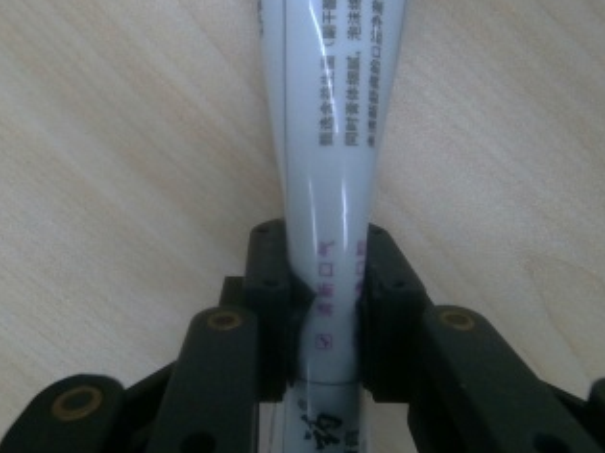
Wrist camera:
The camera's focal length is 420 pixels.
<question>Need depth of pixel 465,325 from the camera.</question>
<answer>69 mm.</answer>
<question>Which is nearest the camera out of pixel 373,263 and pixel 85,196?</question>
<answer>Pixel 373,263.</answer>
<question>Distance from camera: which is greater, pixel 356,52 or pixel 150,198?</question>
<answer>Pixel 150,198.</answer>
